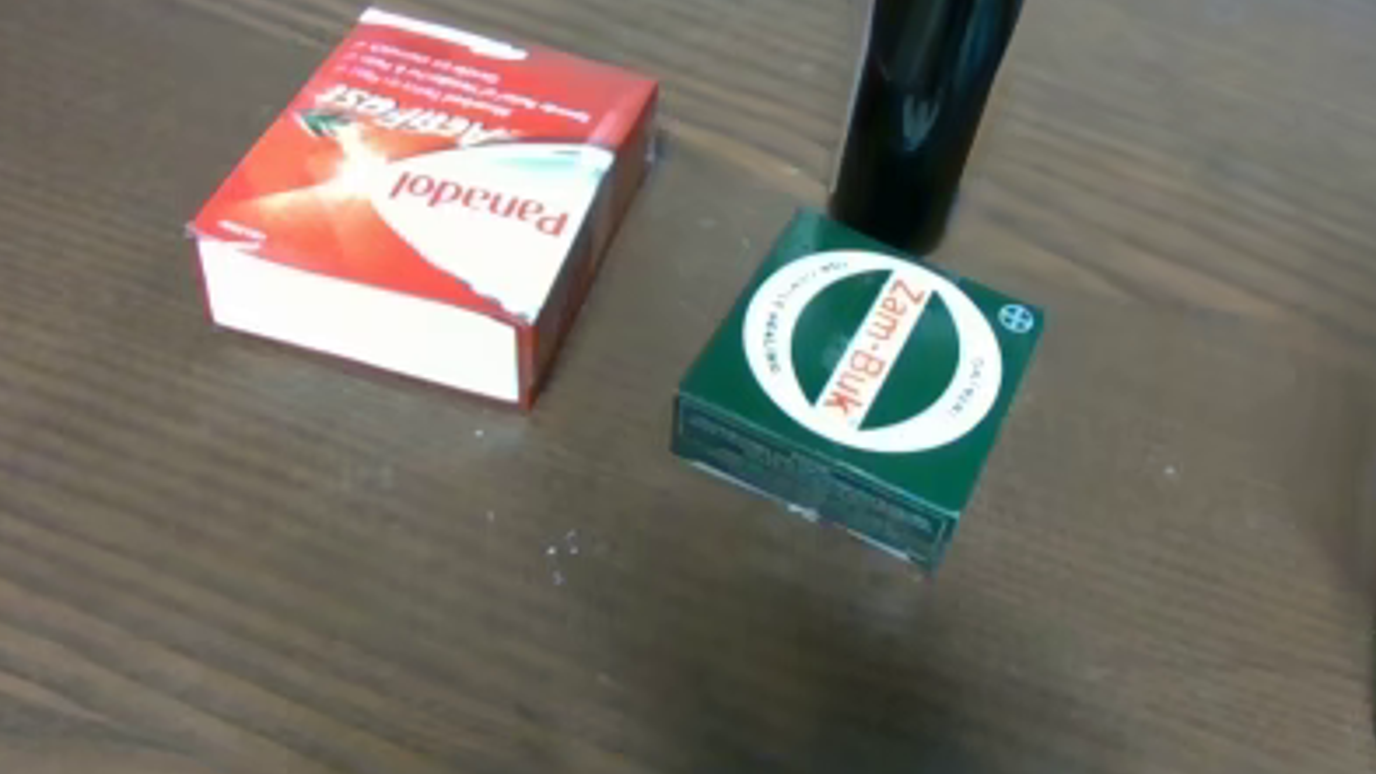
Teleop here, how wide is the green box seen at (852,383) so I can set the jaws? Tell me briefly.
6.2 centimetres or so.
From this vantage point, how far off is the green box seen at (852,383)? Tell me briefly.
Maybe 23.6 centimetres.
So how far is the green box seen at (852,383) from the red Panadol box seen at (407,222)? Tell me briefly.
It comes to 9.7 centimetres.
